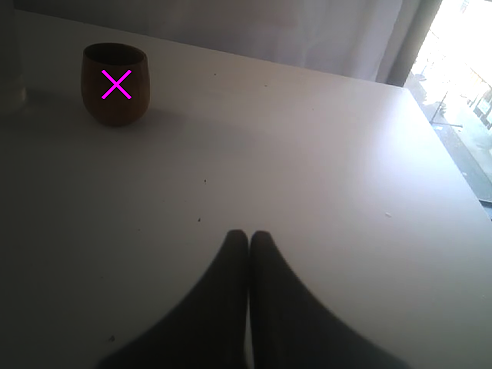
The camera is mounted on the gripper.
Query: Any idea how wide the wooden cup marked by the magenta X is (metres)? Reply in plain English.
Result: 0.075 meters wide.
